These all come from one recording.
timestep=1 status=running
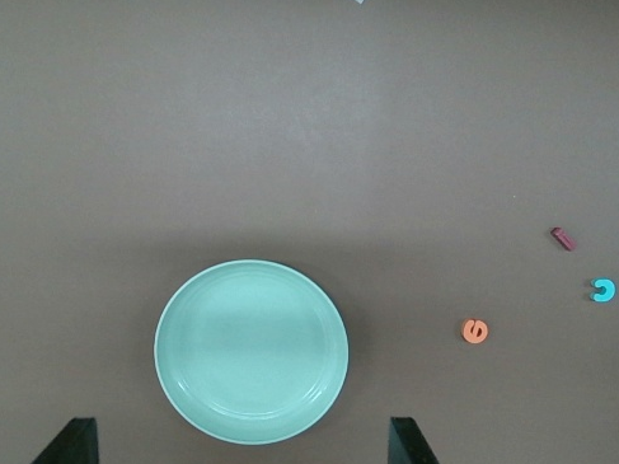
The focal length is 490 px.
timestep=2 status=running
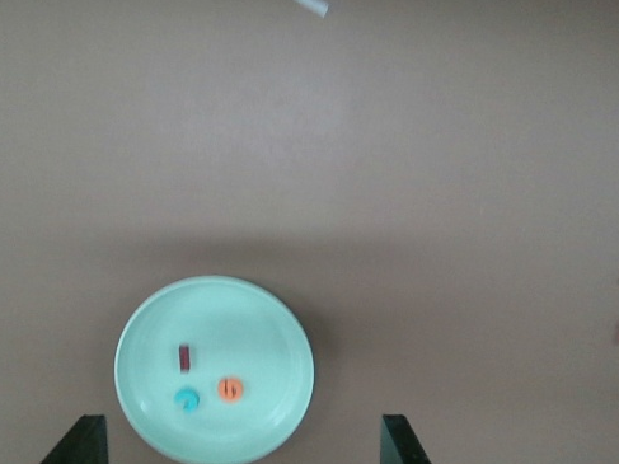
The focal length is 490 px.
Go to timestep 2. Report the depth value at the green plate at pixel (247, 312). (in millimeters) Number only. 494
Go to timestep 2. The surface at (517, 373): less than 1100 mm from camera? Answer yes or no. yes
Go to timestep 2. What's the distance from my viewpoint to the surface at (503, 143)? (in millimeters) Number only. 498
